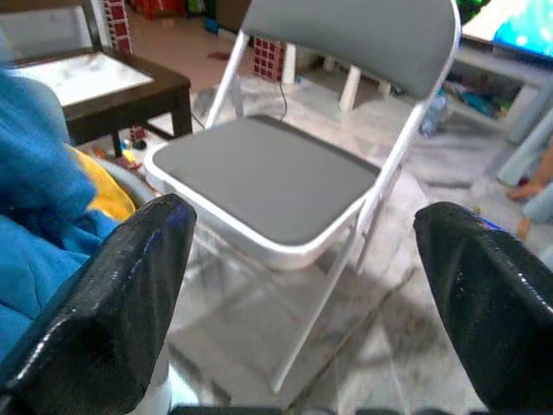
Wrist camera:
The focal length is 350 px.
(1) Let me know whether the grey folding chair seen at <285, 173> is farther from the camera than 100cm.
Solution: no
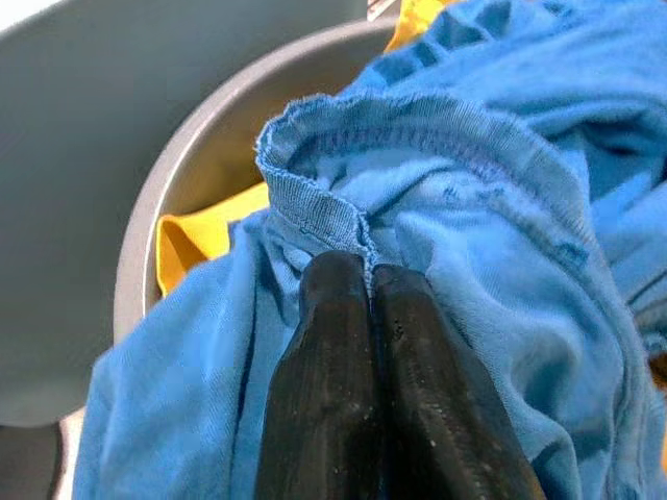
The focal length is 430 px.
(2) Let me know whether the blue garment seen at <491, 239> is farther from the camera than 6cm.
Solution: yes
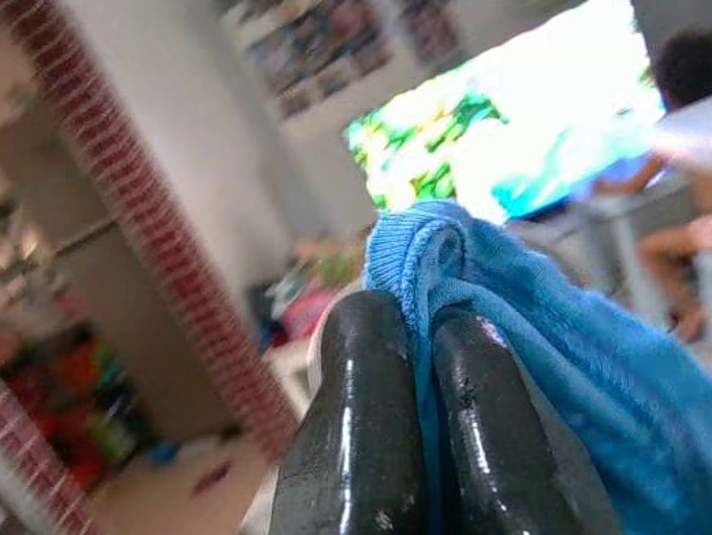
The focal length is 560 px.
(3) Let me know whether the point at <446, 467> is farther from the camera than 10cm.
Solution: no
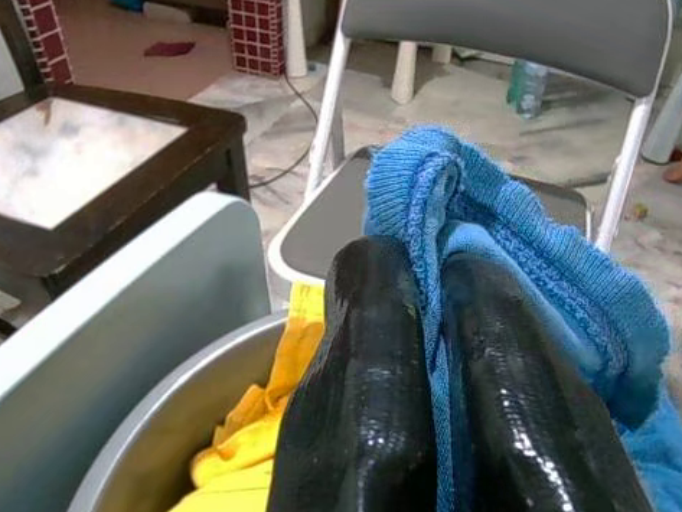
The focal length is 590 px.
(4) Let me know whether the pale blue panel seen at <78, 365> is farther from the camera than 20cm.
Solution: yes
